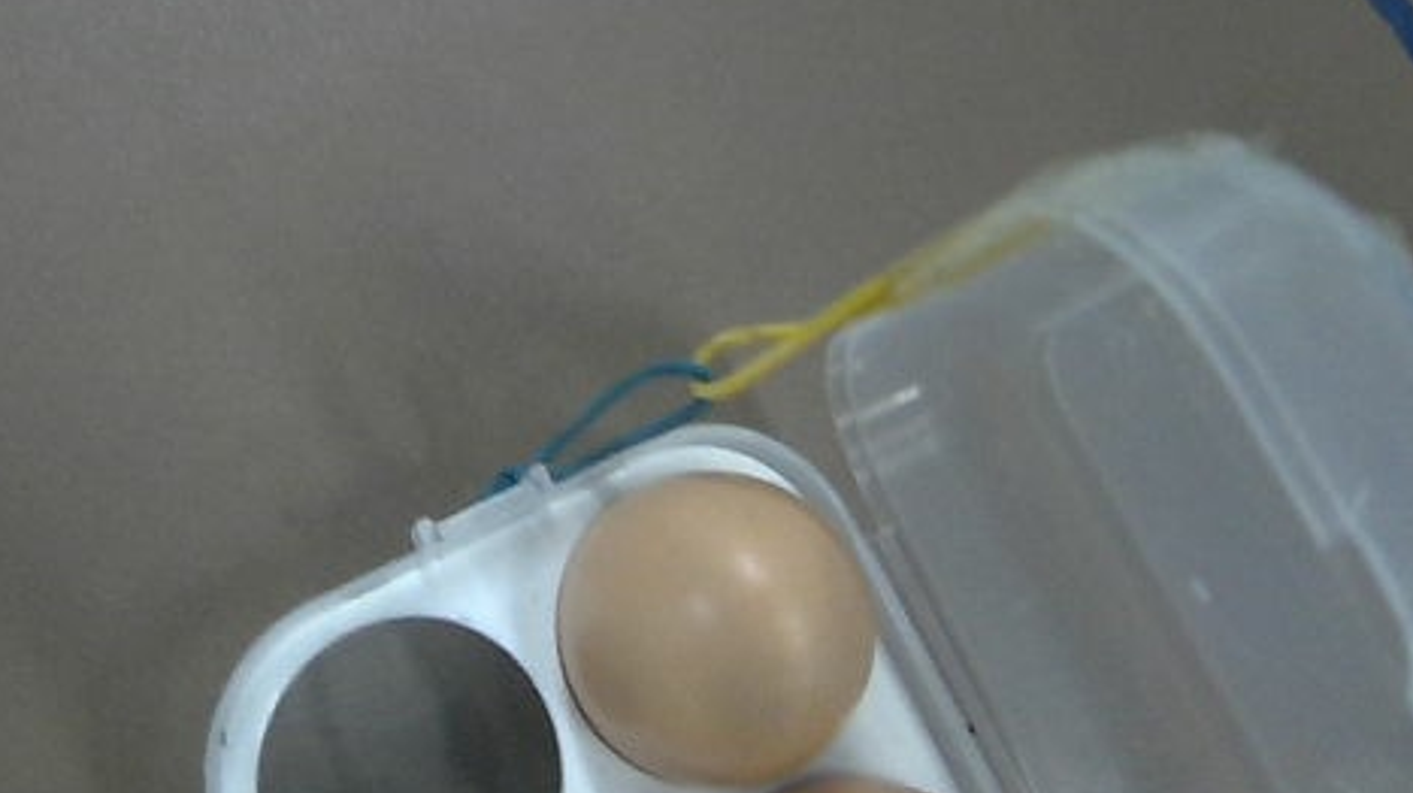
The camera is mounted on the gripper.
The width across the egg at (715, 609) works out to 4.4 centimetres.
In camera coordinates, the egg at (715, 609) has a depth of 18.6 centimetres.
